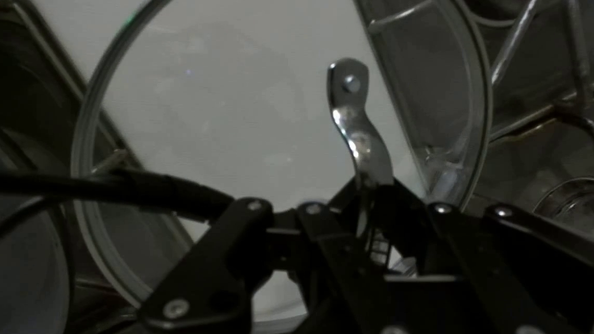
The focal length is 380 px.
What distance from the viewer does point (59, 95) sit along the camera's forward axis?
240 millimetres

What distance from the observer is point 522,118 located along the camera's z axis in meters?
0.28

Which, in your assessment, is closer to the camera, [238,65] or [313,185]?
[238,65]

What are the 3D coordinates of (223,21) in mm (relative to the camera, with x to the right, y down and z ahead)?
(-46, -91, 241)

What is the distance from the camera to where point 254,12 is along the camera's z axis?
24.2cm

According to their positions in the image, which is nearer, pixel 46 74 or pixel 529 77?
pixel 46 74

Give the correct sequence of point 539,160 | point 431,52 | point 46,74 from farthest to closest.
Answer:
1. point 539,160
2. point 431,52
3. point 46,74

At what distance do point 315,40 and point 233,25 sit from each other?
0.05 meters

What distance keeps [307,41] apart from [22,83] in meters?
0.18

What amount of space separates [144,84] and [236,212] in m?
0.16

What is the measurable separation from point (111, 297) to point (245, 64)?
0.19 m

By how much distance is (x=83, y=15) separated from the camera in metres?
0.23

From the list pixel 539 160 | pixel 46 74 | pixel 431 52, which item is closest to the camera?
pixel 46 74

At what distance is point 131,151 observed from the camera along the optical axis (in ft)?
0.84

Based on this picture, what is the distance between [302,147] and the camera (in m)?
0.27

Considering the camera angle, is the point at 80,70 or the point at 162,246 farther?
the point at 162,246

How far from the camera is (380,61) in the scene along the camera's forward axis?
0.858ft

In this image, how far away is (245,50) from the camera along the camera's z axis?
0.813 ft

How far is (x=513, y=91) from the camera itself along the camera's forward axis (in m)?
0.28

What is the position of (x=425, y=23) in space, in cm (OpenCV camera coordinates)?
(8.7, -9.8, 25.9)

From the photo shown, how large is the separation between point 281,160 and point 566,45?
8.53 inches

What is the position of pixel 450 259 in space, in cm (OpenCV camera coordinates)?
(4.1, 2.5, 10.1)

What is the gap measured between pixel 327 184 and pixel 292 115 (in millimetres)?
57
